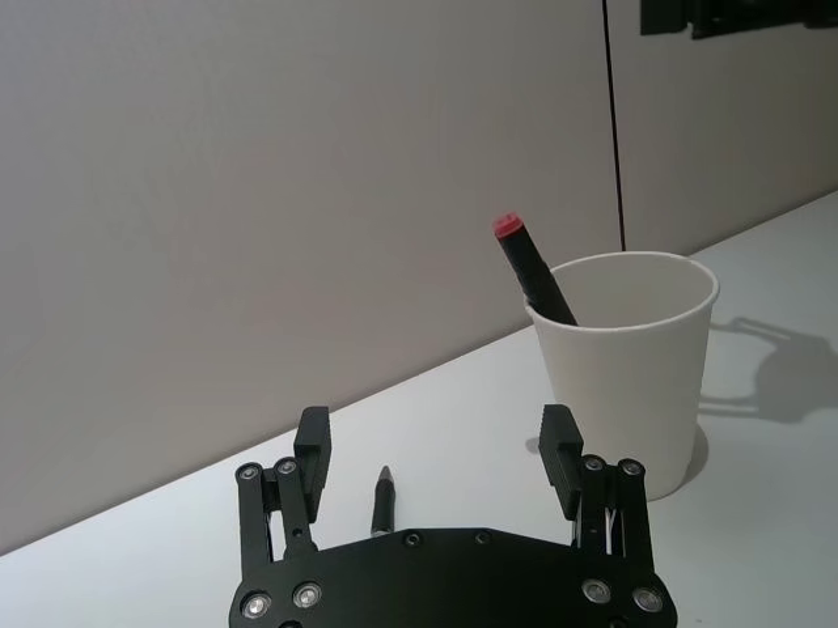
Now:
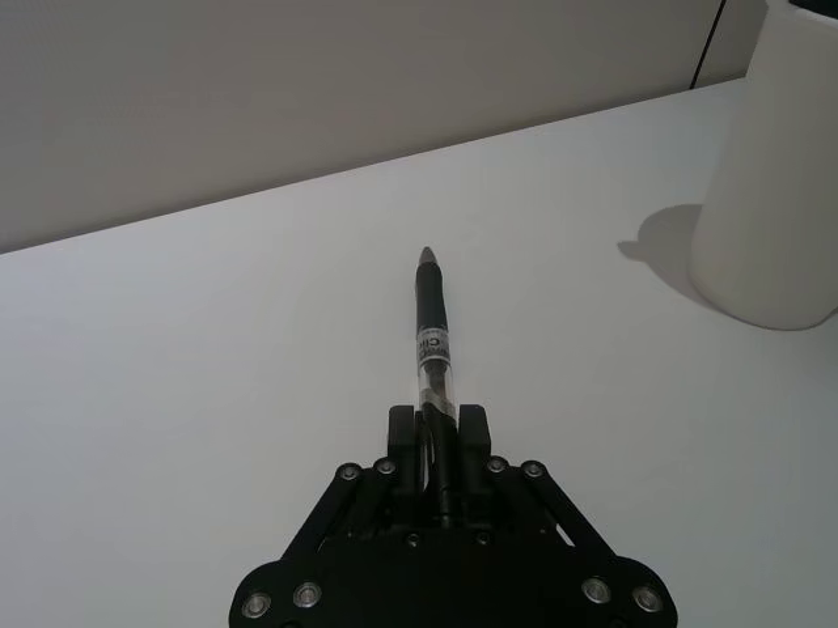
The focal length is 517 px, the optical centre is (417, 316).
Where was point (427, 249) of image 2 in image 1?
[386, 467]
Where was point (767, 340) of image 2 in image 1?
hidden
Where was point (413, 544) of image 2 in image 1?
on the gripper
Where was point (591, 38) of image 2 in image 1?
[517, 278]
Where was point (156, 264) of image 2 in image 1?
[209, 503]
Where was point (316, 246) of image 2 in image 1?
hidden
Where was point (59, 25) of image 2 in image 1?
[154, 368]
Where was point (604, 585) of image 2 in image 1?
on the gripper
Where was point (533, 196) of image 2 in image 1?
[473, 411]
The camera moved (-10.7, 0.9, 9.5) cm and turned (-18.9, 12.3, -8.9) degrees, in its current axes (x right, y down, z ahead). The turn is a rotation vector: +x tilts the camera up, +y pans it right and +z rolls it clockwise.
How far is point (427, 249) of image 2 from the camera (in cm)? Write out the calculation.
Match in image 1: (386, 467)
Lens distortion: small
Without the rotation = (386, 467) rotated by (18.9, -12.3, 8.9) degrees = (264, 279)
Parallax in x = 264 - 427 = -163 px
Pixels from centre = 264 - 417 = -153 px
Depth = (focal length * move right - pixels from centre * move ahead) / parallax = (517 * (-10.7) - (-153) * 9.5) / (-163) = (-5531.9 - (-1453.5)) / (-163) = -4078.4 / (-163) = 25.0 cm
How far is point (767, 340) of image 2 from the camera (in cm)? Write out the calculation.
Match in image 1: hidden, so can't triangulate
Depth by eye: about 20.9 cm
